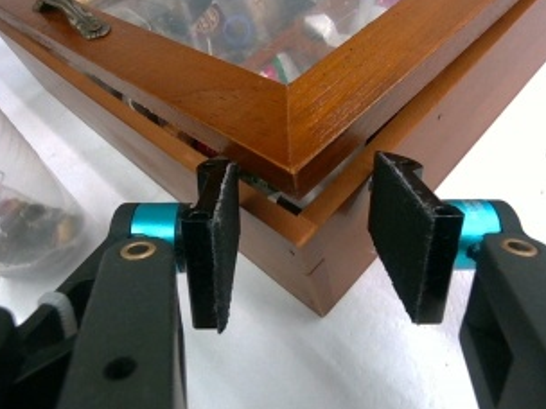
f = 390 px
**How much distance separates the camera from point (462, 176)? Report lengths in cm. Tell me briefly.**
The camera sees point (462, 176) at a depth of 15.8 centimeters.

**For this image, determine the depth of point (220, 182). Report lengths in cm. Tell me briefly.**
Seen from the camera, point (220, 182) lies at a depth of 8.2 centimeters.

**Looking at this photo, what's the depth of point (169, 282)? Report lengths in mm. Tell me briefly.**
Point (169, 282) has a depth from the camera of 62 millimeters.

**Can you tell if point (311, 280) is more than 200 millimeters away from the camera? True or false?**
False

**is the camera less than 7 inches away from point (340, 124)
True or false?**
True

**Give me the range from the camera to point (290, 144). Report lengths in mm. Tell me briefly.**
The z-distance from the camera to point (290, 144) is 86 millimeters.

